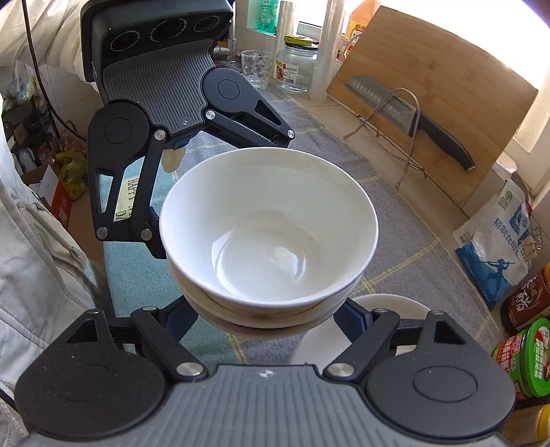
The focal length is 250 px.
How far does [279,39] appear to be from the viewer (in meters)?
0.555

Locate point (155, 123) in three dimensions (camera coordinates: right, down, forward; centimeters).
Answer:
(-7.1, -7.2, 14.2)

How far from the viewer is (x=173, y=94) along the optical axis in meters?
0.146

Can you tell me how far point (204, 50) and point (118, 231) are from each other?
13.8cm

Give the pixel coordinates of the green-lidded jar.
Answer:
(526,354)

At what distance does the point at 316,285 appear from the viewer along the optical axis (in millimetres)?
132

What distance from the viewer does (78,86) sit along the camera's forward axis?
51.85 inches

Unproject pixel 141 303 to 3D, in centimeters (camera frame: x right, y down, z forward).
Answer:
(-12.6, 6.9, 23.0)

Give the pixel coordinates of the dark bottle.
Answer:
(529, 303)

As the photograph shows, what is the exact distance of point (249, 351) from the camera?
0.705 feet

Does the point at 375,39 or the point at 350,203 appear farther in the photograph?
the point at 375,39

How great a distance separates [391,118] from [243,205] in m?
0.363

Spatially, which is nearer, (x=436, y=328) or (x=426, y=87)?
(x=436, y=328)

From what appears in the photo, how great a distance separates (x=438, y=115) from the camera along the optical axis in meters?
0.306

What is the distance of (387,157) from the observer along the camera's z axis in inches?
17.31

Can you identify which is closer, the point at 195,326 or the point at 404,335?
the point at 404,335

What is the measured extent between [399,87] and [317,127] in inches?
7.23

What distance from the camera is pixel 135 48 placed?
104mm

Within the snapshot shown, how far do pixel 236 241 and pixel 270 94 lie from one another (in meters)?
0.534
